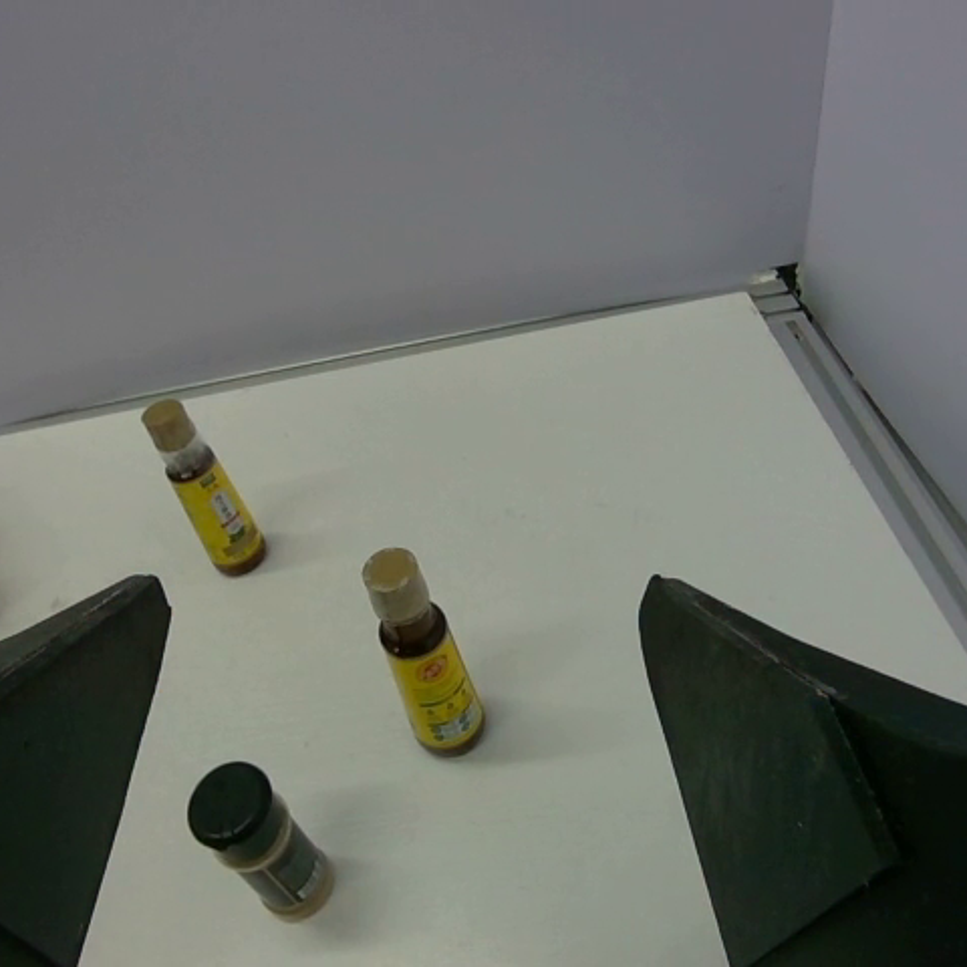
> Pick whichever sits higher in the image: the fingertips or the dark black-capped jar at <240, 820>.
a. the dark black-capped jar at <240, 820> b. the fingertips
b
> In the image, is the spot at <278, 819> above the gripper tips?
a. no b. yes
a
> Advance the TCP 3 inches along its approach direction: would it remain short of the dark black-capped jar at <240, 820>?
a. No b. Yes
a
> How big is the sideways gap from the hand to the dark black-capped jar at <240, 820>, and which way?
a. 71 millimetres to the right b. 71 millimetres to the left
b
